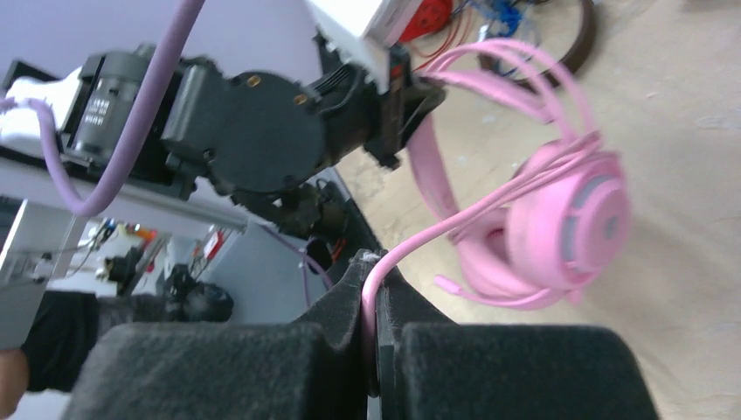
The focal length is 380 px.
Question: Find the true width of the ear cup at (567,231).
Answer: 9 centimetres

Question: The ear cup at (567,231) from the pink headphones at (538,245), distance?
Answer: 2 centimetres

Question: Tell me how far into the scene the ear cup at (567,231) sits, measured from the camera.
Answer: 24 centimetres

Question: Say the depth of the pink headphones.
Answer: 24 centimetres

